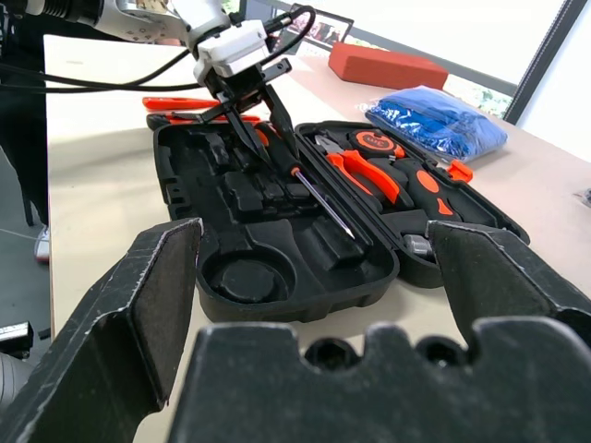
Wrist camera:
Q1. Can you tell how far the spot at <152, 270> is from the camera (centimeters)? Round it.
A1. It's 7 cm away.

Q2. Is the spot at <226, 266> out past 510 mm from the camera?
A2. No.

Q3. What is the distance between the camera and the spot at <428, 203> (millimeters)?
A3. I'd estimate 335 mm.

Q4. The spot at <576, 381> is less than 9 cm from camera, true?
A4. Yes.

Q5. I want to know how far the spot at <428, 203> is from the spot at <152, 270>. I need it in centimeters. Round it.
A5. About 31 cm, straight-line.

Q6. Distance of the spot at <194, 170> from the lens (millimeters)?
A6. That's 337 mm.

